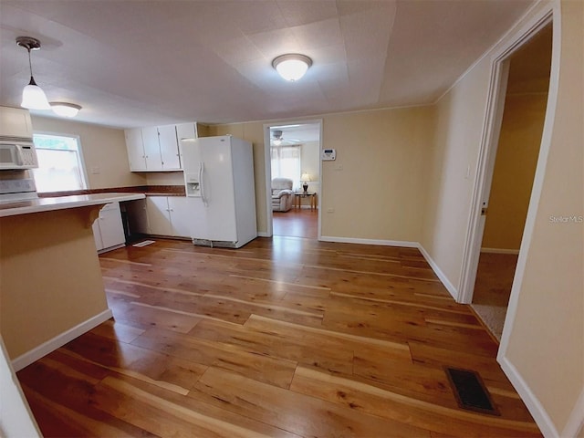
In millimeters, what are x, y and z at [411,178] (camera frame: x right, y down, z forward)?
(1883, -637, 3590)

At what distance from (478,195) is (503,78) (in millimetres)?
919

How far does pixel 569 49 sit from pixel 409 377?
1.95 meters

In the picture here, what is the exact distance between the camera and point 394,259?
129 inches

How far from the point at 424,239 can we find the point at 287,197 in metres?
4.59

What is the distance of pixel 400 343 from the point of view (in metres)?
1.72

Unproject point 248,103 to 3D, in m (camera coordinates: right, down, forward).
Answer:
(-0.58, -1.55, 3.08)

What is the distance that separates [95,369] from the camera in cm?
155

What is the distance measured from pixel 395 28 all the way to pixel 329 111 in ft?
7.08

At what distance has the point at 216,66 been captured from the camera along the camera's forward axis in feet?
6.61

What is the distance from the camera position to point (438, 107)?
123 inches

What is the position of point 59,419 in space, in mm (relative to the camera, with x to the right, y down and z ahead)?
(-1251, 1079, 1232)

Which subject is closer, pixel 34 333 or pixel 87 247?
pixel 34 333

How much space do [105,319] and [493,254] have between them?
195 inches

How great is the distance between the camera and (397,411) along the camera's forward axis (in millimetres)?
1243

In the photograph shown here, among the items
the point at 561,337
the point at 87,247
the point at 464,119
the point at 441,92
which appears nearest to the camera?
the point at 561,337

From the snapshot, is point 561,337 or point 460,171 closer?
point 561,337

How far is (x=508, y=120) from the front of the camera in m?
3.11

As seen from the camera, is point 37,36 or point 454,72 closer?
point 37,36

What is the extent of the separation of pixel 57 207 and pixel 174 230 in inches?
125

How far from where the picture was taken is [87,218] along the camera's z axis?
74.7 inches

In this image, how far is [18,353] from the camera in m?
1.55

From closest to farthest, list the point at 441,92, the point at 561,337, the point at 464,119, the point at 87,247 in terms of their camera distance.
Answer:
the point at 561,337 < the point at 87,247 < the point at 464,119 < the point at 441,92
